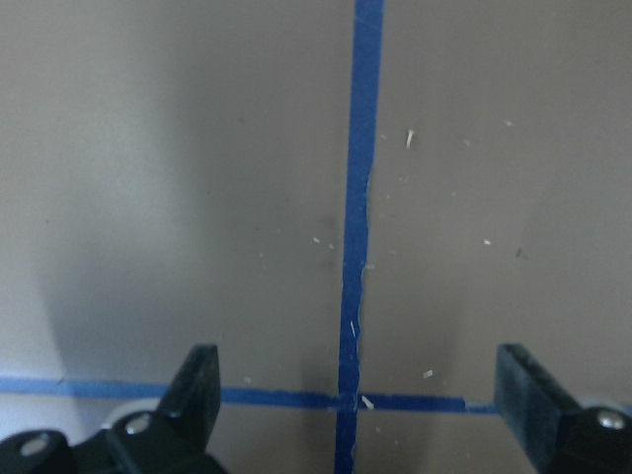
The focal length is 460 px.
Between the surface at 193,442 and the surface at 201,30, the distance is 14cm.
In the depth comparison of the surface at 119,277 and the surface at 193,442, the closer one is the surface at 193,442.
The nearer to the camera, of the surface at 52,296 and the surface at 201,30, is the surface at 201,30.
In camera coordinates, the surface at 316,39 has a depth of 17cm.
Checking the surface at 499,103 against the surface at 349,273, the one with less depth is the surface at 499,103.
